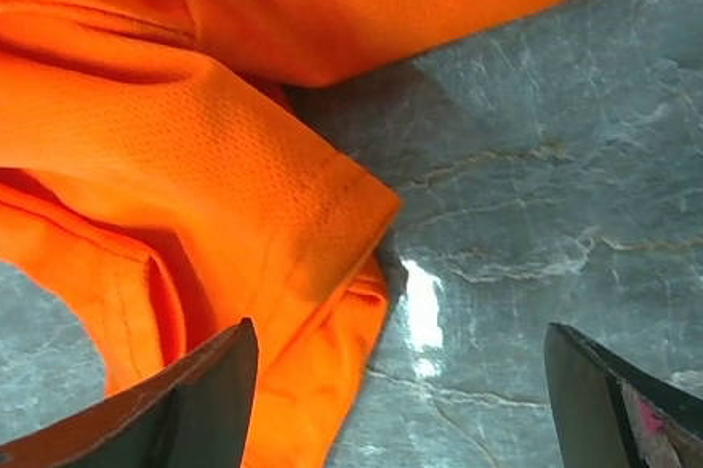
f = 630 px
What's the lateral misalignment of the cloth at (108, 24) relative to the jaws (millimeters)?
66 mm left
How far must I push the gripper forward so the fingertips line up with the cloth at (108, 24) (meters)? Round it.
0.05 m
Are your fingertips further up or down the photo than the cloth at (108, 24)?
down
